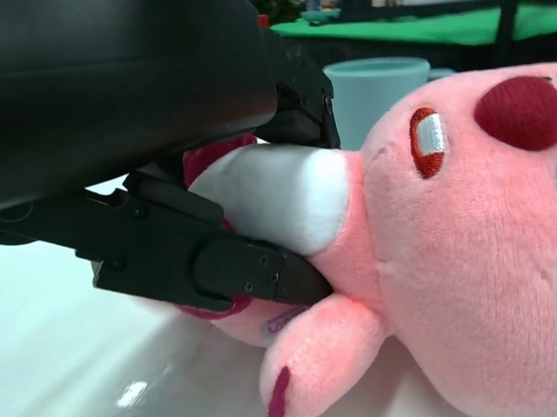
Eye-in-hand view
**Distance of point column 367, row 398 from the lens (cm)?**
Approximately 14.4 centimeters.

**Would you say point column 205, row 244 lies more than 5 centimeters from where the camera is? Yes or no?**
Yes

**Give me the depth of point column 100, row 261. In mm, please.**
Maybe 78 millimeters.

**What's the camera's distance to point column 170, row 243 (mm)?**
86 millimeters.

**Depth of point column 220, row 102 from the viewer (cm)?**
It's roughly 7.4 centimeters from the lens.

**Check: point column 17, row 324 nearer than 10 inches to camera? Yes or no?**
Yes

